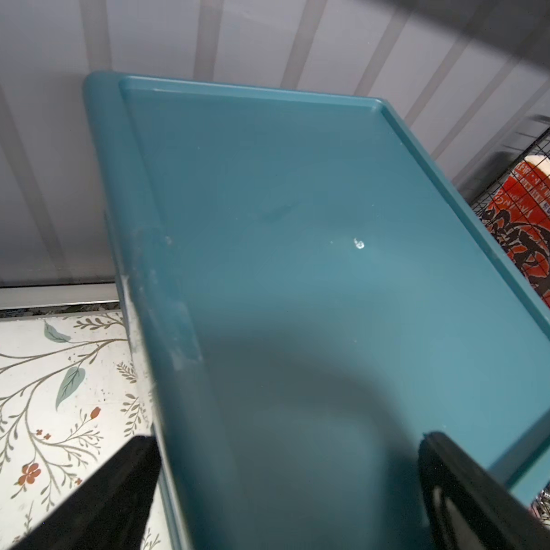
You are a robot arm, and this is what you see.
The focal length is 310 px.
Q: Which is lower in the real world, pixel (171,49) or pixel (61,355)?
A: It's pixel (61,355).
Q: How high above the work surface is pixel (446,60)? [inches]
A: Its height is 9.8 inches.
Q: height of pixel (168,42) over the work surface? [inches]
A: Its height is 8.5 inches.
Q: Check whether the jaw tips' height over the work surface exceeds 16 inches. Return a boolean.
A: false
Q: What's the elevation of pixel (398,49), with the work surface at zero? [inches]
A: Its height is 9.6 inches.
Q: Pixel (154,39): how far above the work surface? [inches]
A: It's 8.5 inches up.
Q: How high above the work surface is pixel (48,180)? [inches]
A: Its height is 4.4 inches.
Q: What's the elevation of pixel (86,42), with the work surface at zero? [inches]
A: It's 8.2 inches up.
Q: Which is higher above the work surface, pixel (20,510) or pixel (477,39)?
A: It's pixel (477,39).
